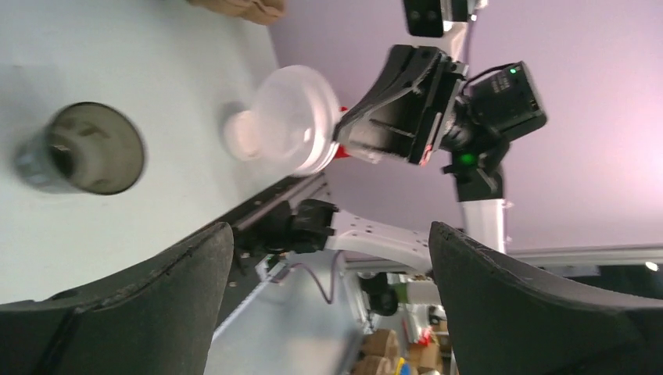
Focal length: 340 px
[request] Estimate the extra distance from the camera to the point at x=413, y=297 compared with the point at x=80, y=201. In centimeters, please.
[reply] about 79.6 cm
[request] How big is the depth gap between the point at x=648, y=51 and the point at x=501, y=305? In centimeters, please.
[reply] about 50.4 cm
[request] Estimate the distance from the camera to the point at x=534, y=216. In centimeters, please.
[reply] about 76.0 cm
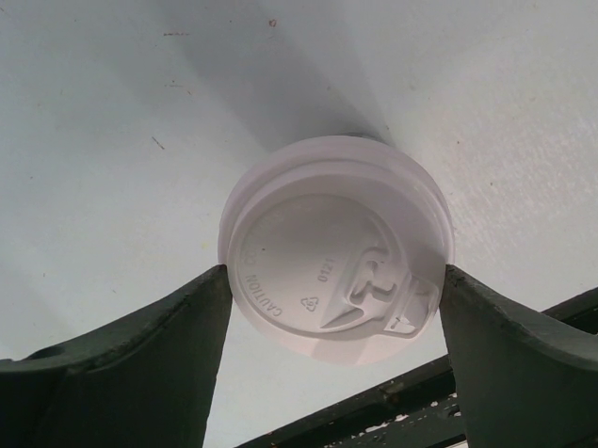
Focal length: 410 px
[request] Estimate the extra distance from the camera to the point at x=421, y=344 compared with the point at x=574, y=277. In centimeters, please.
[reply] about 4.3 cm
[request] How big is the depth gap between the point at x=250, y=47 and the point at x=320, y=306? In centimeters, please.
[reply] about 8.6 cm
[request] Estimate the distance from the camera to the point at x=168, y=74. In centimeters, please.
[reply] about 25.1 cm
